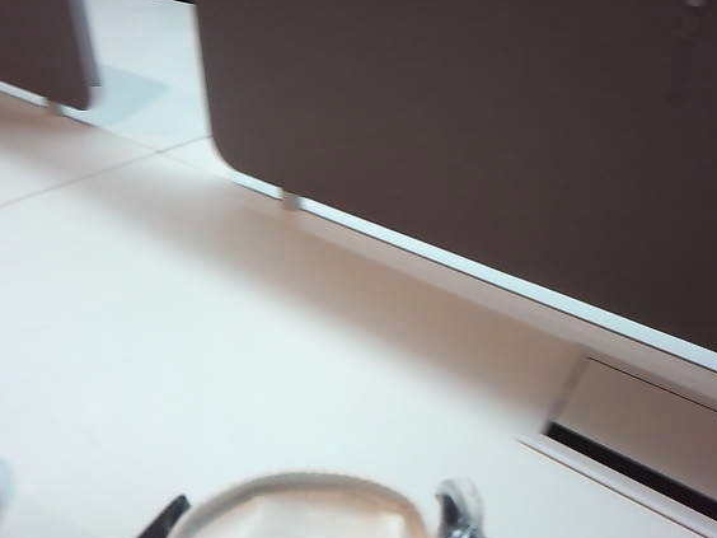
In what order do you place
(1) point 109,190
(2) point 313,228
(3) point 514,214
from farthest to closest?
(1) point 109,190, (2) point 313,228, (3) point 514,214

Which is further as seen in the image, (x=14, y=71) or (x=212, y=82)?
(x=14, y=71)

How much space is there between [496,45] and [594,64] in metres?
0.067

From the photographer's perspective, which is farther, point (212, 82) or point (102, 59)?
point (102, 59)

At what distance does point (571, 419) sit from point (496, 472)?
0.234 ft

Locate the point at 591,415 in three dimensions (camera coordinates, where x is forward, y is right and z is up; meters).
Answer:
(0.375, 0.153, -0.096)

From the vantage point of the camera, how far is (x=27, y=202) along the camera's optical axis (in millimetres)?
570

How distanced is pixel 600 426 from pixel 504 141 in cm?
20.8

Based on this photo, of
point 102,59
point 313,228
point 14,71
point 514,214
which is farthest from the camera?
point 102,59

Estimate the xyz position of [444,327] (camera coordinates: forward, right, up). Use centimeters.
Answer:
(44.6, 6.7, -4.5)

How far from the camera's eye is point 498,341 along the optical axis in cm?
43.5

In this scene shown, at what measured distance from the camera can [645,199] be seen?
384 mm

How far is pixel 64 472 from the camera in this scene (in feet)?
1.048

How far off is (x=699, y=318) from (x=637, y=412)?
81 millimetres

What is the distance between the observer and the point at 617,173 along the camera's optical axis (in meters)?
0.387

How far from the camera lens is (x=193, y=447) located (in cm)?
33.9

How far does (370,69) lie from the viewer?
0.463 meters

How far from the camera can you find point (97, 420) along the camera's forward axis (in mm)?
351

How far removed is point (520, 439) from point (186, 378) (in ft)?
0.719

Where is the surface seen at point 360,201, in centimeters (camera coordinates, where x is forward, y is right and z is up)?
(52.9, 0.2, 6.2)

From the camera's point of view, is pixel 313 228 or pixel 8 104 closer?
pixel 313 228

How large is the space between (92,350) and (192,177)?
11.35 inches

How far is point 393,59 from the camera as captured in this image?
0.448 meters
